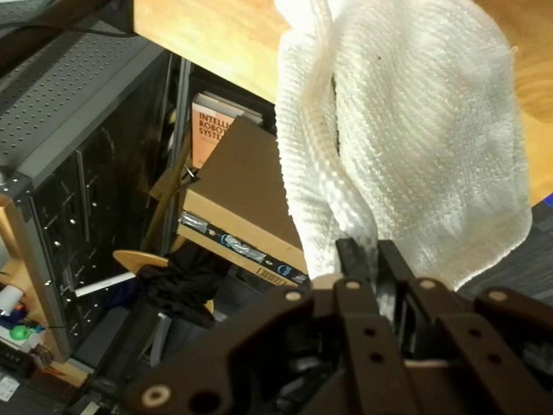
[request] What depth does the camera see pixel 130,230 at?
[reply] 226 cm
[request] From where the camera sits, does the pale twisted strap at 336,173 lie nearer than pixel 355,295?
[reply] nope
[request] I'm checking: pixel 89,148 further than 200 cm from the camera?
[reply] nope
[request] Checking: how far is pixel 19,276 from my camera right now?
[reply] 135 cm
[request] Depth-wise, which is further back, pixel 8,222 or pixel 173,276?
[reply] pixel 173,276
